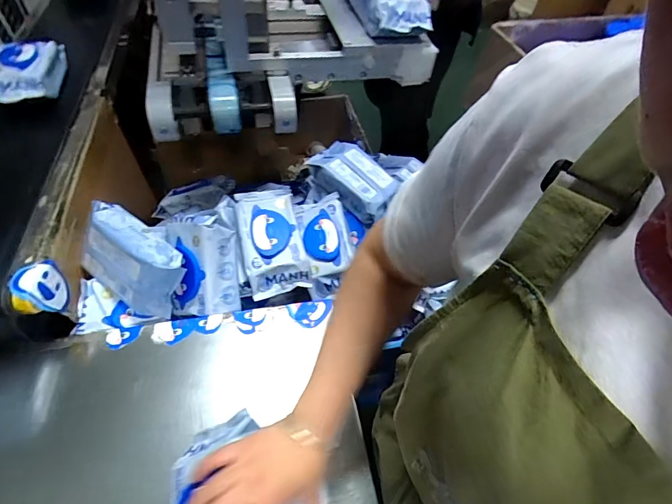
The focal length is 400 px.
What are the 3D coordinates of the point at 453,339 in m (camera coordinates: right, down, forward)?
(0.069, 0.051, 0.235)

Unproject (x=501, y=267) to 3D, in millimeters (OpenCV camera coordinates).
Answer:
(84, 8, 203)

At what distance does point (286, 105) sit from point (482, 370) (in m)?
0.68

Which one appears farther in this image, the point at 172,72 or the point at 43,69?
the point at 43,69

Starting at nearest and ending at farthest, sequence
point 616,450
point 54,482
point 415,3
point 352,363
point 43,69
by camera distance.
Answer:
point 616,450
point 352,363
point 54,482
point 415,3
point 43,69

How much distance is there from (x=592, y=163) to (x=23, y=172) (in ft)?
4.22

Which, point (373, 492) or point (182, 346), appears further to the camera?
point (182, 346)

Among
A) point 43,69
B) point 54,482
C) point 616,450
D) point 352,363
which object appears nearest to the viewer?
point 616,450

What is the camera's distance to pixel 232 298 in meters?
0.70

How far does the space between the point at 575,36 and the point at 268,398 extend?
1.12 meters

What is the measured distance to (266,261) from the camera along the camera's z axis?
69.7 cm

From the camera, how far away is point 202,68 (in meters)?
0.80

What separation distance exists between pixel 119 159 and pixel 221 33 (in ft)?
1.53

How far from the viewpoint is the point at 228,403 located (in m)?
0.61

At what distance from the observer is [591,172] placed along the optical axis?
182 millimetres

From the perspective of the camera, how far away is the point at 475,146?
233 mm

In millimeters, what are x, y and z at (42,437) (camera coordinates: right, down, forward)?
(-396, 250, 537)

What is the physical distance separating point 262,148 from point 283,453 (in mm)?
1091

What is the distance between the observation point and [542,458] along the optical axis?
0.18 m

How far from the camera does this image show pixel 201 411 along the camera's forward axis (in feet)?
1.95

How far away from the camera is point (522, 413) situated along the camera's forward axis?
192 mm

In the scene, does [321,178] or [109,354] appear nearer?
[109,354]

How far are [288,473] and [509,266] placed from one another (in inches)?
12.14
